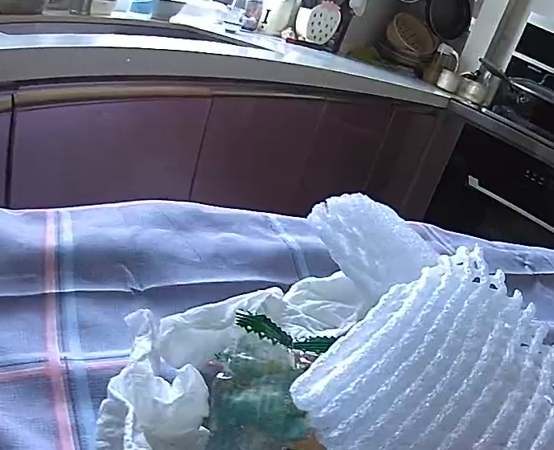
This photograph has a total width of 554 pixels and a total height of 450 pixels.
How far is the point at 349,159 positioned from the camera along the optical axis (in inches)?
49.98

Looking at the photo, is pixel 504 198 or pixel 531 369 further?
pixel 504 198

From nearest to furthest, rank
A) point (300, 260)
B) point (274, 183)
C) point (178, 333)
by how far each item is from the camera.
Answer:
point (178, 333)
point (300, 260)
point (274, 183)

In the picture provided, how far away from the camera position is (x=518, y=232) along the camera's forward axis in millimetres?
1460

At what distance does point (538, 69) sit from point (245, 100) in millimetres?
1453

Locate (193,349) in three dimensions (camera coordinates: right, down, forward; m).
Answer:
(-0.034, 0.048, 0.188)

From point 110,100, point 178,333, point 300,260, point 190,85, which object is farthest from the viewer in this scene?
point 190,85

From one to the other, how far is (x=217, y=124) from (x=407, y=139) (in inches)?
32.49

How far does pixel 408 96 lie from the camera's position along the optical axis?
4.450 ft

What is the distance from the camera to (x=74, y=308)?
255 millimetres

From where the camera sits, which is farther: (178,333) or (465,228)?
(465,228)

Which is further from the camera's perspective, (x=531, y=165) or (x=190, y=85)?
(x=531, y=165)

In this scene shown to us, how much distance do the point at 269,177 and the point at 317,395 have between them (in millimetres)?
936

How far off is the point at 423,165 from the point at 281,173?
0.757 metres

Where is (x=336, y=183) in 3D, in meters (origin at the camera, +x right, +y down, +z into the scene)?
(0.149, -0.107, 1.262)

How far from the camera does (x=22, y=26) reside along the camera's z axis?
0.865 m

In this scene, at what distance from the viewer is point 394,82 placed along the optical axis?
1.346 metres

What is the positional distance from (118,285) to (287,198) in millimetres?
848

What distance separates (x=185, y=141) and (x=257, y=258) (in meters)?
0.502

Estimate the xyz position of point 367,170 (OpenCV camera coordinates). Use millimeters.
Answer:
(247, -156, 1371)

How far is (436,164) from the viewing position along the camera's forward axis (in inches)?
63.02

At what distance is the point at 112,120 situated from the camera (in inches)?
26.09

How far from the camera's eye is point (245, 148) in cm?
92.5
